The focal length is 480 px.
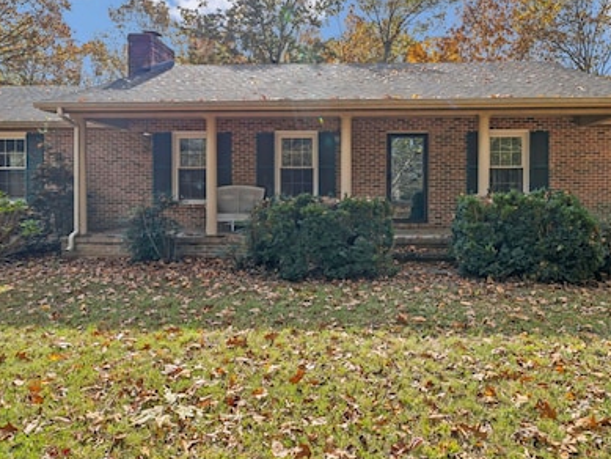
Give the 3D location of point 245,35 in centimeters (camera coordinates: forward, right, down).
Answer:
(2351, -288, -956)

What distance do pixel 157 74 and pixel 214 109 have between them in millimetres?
3447

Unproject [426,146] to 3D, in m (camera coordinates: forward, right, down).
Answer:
(10.81, 2.80, -1.91)

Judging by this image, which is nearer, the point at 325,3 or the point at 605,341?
the point at 605,341

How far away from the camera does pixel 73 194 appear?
36.0 ft

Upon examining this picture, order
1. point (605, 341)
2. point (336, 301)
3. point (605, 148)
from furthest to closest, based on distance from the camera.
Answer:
1. point (605, 148)
2. point (336, 301)
3. point (605, 341)

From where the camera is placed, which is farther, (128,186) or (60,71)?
(60,71)

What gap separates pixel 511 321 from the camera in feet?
17.2

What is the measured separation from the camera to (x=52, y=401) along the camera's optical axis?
370cm

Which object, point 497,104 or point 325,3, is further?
point 325,3

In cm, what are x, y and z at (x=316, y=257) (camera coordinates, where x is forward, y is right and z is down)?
(773, 20, 43)

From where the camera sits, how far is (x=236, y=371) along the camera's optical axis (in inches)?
160

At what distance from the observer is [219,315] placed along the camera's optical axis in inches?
229

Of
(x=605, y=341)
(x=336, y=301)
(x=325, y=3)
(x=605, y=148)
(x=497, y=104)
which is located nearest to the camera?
(x=605, y=341)

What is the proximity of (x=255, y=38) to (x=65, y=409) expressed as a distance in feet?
74.3

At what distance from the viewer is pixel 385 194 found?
10.9 m

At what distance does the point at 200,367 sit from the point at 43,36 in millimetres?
23770

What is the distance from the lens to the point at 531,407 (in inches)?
129

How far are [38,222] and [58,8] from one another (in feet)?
55.5

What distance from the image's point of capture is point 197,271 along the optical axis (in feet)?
27.9

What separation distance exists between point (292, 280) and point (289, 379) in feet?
12.5

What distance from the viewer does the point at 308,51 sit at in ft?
76.2

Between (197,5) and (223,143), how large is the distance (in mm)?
15865
